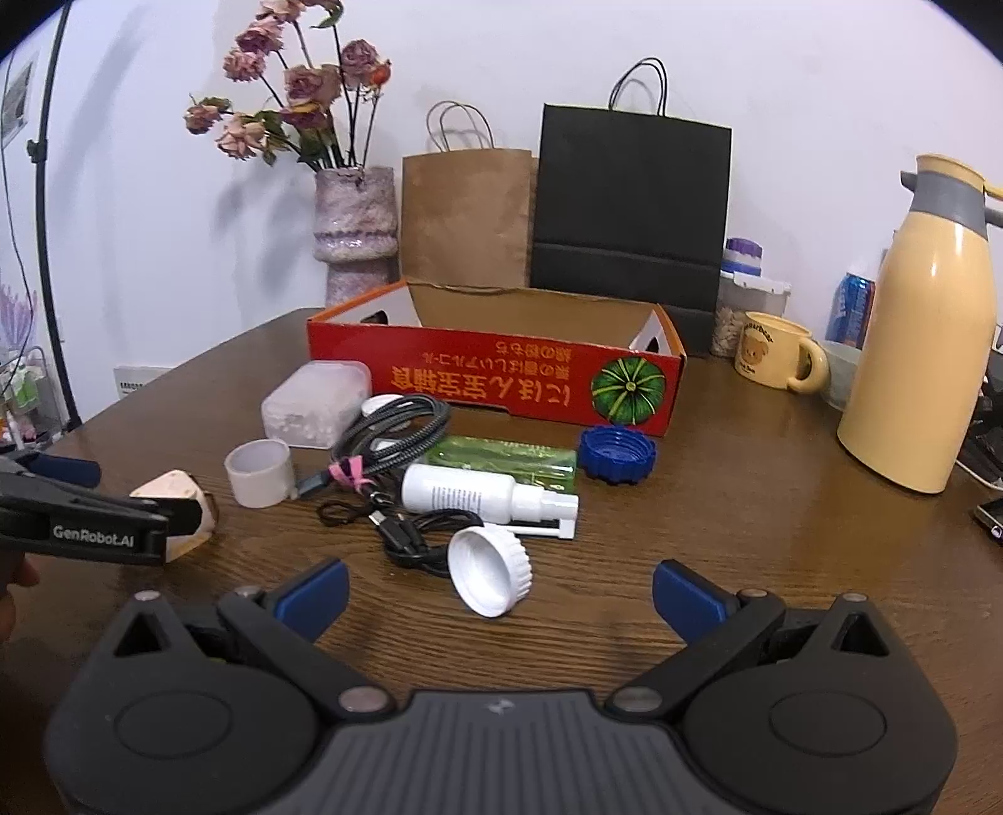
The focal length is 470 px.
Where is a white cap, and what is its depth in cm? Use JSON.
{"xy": [489, 562], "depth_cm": 20.9}
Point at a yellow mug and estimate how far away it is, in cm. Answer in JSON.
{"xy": [778, 352], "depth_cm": 49.8}
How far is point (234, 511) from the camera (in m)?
0.265
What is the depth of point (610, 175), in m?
0.523
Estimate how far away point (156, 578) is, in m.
0.204
